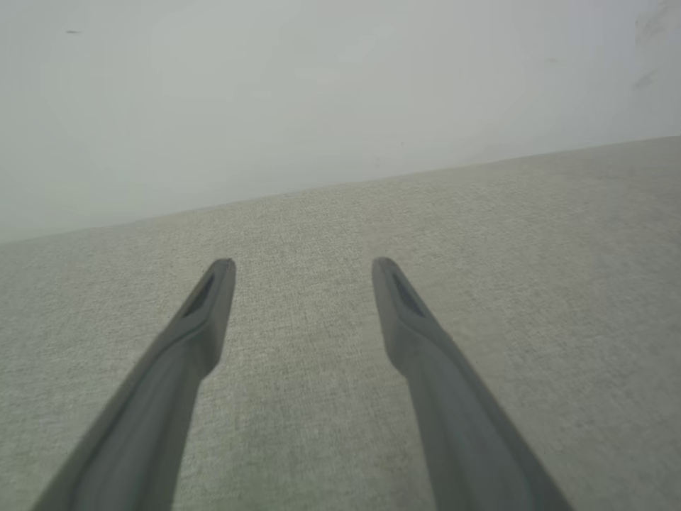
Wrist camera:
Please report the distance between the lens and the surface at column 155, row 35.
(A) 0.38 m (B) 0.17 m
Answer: A
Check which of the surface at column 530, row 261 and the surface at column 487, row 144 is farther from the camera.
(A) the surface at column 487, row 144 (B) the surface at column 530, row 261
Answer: A
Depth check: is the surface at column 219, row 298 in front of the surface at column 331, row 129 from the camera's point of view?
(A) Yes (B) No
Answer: A
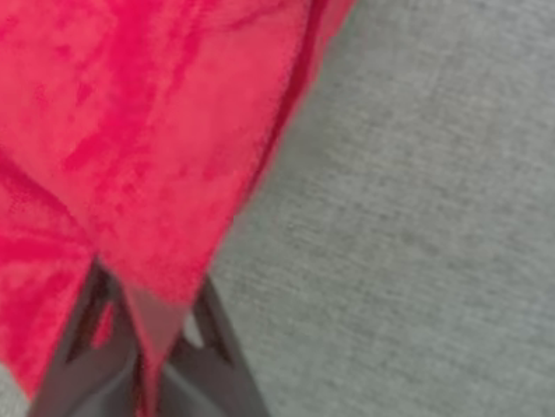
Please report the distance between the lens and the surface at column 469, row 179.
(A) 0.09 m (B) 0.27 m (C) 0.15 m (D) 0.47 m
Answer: C
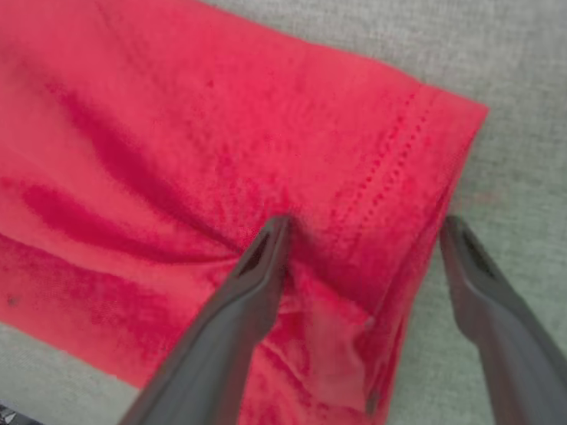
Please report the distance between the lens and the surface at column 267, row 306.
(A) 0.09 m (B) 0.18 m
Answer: A
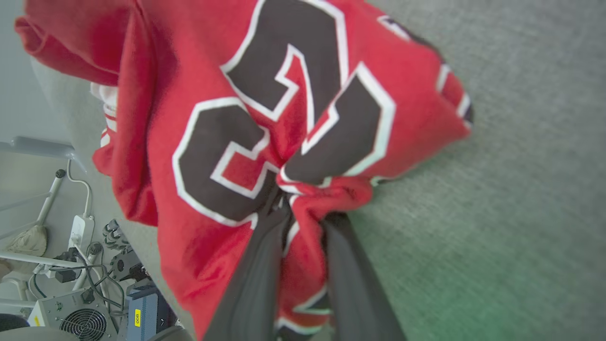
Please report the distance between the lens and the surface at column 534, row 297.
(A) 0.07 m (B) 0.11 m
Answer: A
